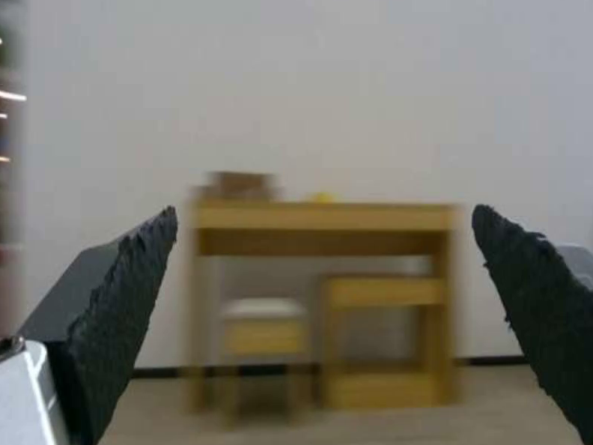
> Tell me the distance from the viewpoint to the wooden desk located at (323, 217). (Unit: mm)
roughly 1823mm
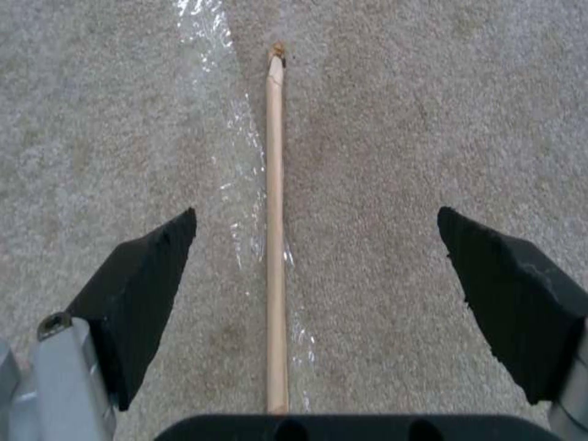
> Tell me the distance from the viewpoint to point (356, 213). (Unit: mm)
roughly 247mm
